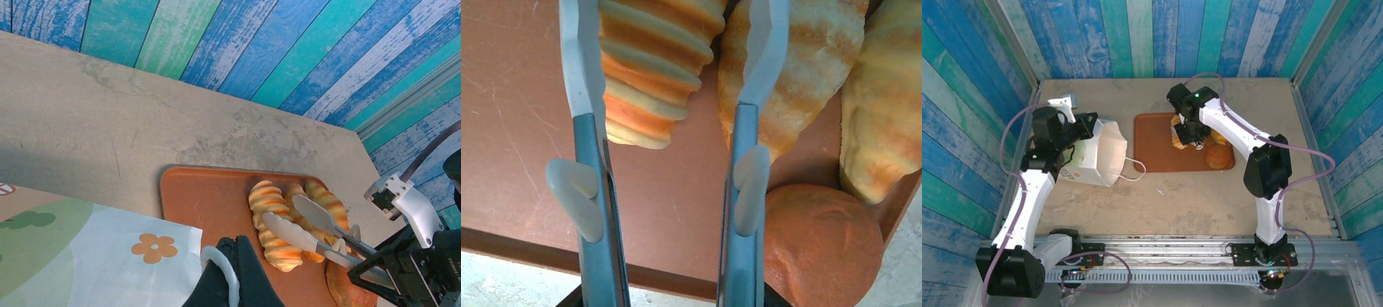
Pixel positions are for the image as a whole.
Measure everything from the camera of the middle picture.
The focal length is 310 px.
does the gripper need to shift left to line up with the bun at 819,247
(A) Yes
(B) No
B
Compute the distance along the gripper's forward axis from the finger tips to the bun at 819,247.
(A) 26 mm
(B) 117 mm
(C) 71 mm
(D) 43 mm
C
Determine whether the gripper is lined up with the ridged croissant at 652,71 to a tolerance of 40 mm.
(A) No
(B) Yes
A
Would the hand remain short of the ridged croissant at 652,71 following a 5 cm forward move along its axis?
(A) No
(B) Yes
B
